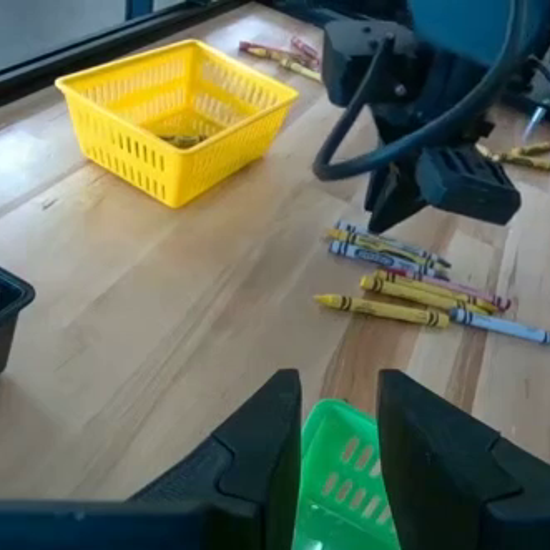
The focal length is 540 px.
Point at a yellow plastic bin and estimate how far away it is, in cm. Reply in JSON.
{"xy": [176, 90], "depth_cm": 46.1}
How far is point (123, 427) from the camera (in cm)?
25.8
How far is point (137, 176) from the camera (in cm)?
37.6
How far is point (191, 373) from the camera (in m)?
0.289
